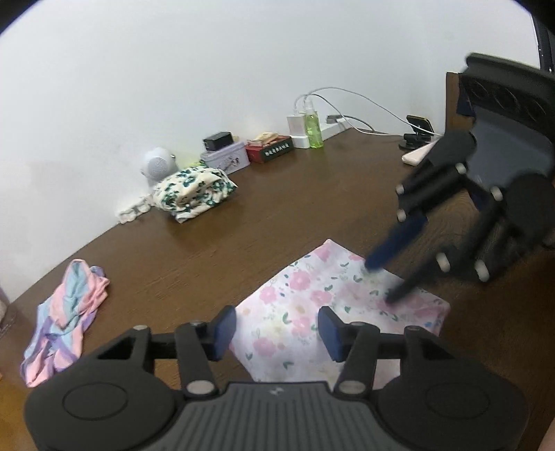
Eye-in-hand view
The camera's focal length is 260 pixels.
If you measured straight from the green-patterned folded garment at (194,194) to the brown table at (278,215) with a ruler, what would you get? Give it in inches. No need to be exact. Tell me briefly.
Roughly 6 in.
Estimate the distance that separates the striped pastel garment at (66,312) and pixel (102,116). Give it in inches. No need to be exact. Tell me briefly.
That's roughly 18 in.
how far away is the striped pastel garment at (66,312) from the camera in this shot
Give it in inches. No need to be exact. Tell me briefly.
About 11 in from the camera.
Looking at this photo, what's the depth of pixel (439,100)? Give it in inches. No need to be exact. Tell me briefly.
39 in, roughly.
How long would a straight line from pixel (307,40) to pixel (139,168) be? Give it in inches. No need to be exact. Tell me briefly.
Just about 24 in.
